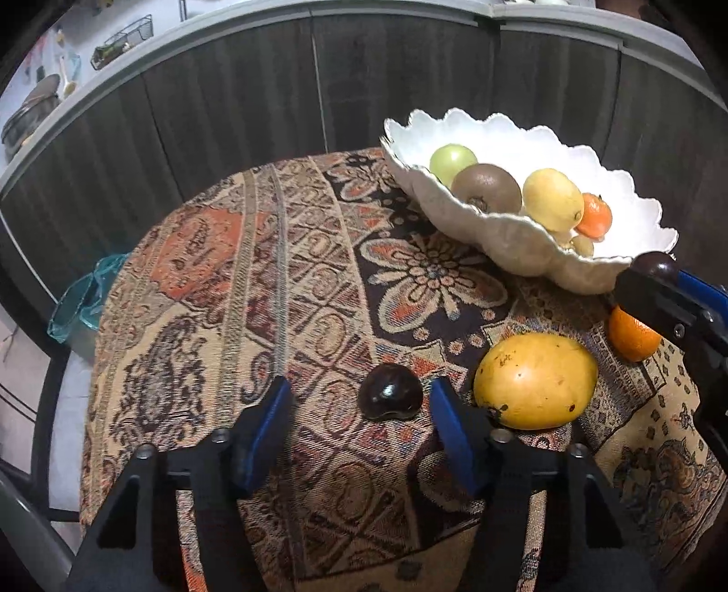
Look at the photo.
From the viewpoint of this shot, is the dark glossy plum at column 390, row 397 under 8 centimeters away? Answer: Nope
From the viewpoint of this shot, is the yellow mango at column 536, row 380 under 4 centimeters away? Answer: Nope
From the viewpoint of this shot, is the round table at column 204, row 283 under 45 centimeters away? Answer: Yep
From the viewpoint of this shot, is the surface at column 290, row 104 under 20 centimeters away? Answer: Nope
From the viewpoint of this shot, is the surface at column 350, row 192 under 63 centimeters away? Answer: Yep
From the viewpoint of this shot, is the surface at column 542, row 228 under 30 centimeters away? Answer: Yep
